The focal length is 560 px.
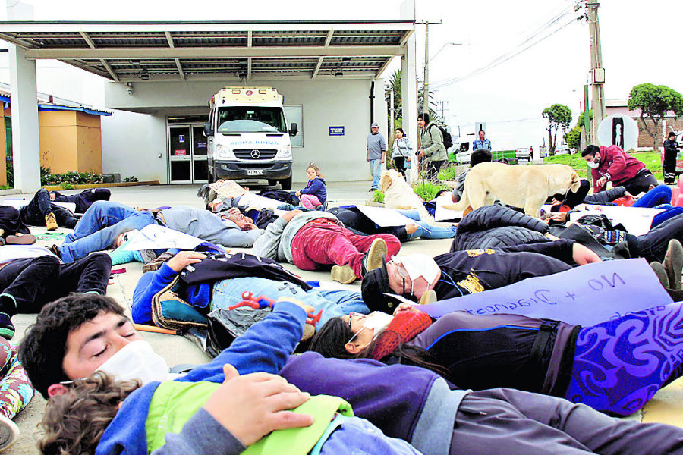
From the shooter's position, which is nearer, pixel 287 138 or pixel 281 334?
pixel 281 334

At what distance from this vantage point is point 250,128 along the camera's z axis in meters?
17.3

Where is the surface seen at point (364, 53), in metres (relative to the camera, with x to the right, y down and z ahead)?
(0.75, -5.62, 18.19)

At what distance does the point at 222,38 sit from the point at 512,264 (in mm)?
16810

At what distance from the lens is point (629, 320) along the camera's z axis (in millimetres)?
2029

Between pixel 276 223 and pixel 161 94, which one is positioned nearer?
pixel 276 223

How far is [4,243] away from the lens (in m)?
6.27

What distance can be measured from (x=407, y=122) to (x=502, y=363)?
16.1m

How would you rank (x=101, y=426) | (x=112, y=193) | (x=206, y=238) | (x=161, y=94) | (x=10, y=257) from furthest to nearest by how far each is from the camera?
1. (x=161, y=94)
2. (x=112, y=193)
3. (x=206, y=238)
4. (x=10, y=257)
5. (x=101, y=426)

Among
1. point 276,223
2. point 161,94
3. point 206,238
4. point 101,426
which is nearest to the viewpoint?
point 101,426

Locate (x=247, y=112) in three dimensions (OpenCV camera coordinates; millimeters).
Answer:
(-2923, -3586, 17578)

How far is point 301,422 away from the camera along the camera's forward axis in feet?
4.50

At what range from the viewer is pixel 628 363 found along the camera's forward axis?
198cm

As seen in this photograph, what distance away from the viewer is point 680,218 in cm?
405

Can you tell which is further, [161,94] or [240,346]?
[161,94]

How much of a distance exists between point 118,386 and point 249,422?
0.51 m

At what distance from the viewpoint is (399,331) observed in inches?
88.7

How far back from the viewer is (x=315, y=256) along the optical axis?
15.6 feet

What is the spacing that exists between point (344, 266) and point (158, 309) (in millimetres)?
1556

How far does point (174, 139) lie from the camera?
82.9ft

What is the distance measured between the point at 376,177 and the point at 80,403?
15389 mm

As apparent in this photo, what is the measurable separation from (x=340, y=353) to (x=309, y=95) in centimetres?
2249

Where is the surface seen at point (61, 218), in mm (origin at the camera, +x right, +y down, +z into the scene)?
(-4054, -137, 8148)
